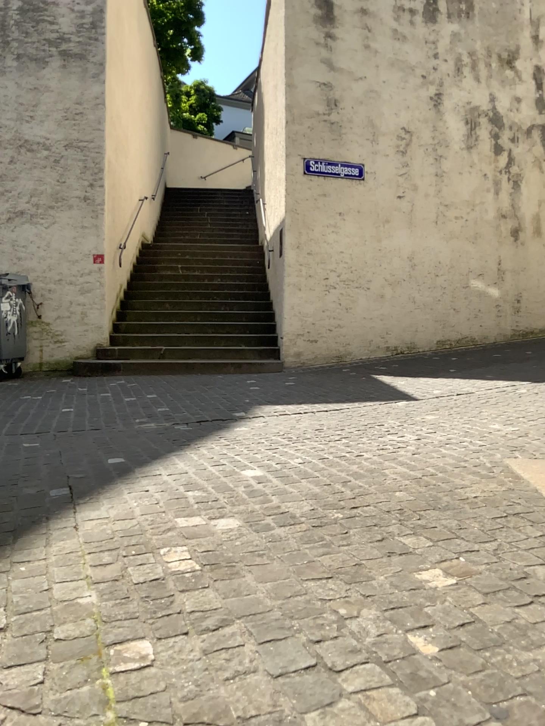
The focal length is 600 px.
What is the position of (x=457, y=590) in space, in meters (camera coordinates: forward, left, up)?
(1.63, -0.49, -0.62)

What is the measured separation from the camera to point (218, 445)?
3.49m

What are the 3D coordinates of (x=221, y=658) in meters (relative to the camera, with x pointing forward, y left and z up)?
(1.31, 0.11, -0.65)

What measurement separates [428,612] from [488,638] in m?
0.16

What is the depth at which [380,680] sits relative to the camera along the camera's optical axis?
1235 mm

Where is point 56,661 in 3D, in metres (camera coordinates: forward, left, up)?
(1.30, 0.47, -0.65)

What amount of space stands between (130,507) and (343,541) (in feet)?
2.72

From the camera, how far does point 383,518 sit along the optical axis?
84.9 inches

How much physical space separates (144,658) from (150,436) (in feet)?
8.40

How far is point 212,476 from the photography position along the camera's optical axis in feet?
8.97

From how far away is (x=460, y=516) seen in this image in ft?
7.17

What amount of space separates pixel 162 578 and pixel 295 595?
15.0 inches

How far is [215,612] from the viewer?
4.93 ft

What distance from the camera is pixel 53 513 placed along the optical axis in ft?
7.20

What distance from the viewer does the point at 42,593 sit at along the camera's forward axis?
1.60 m

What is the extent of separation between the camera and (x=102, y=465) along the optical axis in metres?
3.00
